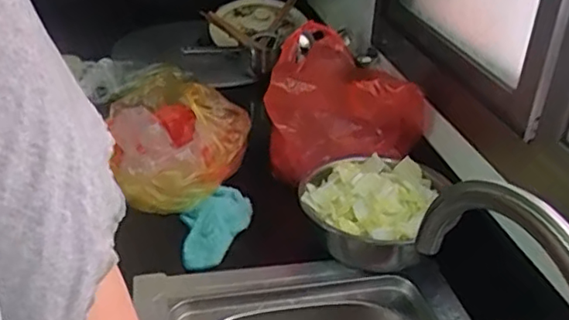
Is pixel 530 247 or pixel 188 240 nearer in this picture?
pixel 530 247

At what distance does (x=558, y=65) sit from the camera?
67.0cm

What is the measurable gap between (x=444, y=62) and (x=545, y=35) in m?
0.24

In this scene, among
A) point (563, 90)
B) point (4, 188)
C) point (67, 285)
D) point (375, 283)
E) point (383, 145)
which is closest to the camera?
point (4, 188)

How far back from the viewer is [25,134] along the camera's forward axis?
25.0cm

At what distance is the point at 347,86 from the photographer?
97.4 cm

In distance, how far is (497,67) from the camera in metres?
0.80

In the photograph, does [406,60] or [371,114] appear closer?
[371,114]

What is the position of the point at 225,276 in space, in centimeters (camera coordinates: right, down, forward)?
(-8.6, 17.0, 87.7)

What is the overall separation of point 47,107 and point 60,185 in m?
0.04

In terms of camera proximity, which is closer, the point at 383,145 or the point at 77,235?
the point at 77,235

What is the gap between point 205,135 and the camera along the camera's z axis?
967 millimetres

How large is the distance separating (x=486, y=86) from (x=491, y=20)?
0.09 metres

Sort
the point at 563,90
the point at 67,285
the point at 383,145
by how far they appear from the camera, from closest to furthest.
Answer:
the point at 67,285 < the point at 563,90 < the point at 383,145

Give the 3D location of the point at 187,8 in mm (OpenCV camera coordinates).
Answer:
(-249, -391, 1571)

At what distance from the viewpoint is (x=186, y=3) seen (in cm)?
157.6

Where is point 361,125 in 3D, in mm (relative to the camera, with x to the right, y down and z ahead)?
(123, -55, 966)

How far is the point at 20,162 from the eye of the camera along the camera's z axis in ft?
0.82

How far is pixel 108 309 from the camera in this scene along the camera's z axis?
331mm

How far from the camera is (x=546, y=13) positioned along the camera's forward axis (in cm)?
69.4

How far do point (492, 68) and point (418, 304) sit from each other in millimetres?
341

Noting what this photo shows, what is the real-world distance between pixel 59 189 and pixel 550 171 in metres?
0.59

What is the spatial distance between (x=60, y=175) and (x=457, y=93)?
72.4cm
